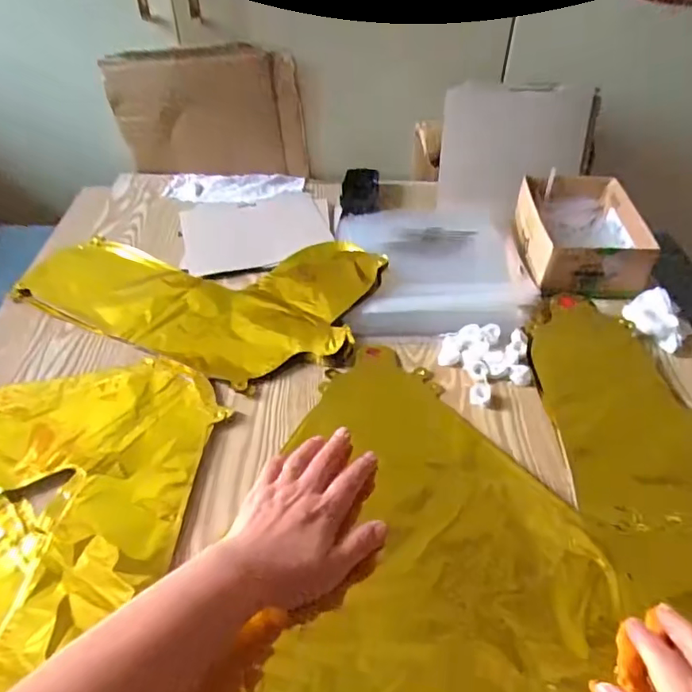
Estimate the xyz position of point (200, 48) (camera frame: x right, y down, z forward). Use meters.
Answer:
(-0.218, -0.446, 0.797)

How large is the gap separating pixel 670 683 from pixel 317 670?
0.212 metres

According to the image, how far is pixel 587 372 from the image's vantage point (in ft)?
1.850

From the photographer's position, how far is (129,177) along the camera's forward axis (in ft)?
2.889

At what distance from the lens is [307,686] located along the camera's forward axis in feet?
1.139

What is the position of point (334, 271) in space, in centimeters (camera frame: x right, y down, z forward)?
(-1.4, -9.2, 65.4)

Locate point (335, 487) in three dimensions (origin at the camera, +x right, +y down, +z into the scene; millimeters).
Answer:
(-8, 112, 418)

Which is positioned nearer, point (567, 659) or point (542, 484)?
point (567, 659)

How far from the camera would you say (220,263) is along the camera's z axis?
0.698 metres

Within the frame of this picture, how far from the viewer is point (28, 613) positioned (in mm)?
376

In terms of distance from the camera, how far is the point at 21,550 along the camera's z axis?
0.406 m

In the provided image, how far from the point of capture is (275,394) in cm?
53.2

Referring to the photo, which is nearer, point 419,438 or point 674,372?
point 419,438

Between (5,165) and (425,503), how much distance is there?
109.7 cm

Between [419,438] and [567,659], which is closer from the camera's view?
[567,659]

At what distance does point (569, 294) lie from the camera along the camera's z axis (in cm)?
62.6

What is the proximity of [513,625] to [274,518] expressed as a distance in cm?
18.6

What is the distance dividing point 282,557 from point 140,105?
77.1cm

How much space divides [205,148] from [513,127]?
0.500 m

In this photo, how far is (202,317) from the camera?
610mm

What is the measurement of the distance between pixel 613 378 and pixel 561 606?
0.266m

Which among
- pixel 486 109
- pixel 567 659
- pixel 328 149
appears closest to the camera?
pixel 567 659

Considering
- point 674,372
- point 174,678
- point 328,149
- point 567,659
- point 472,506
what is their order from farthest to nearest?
point 328,149 > point 674,372 > point 472,506 > point 567,659 > point 174,678
